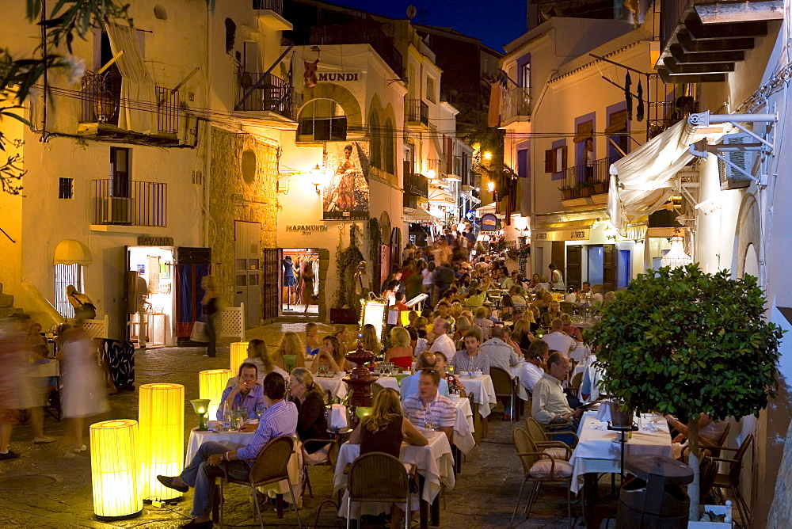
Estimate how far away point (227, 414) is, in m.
8.121
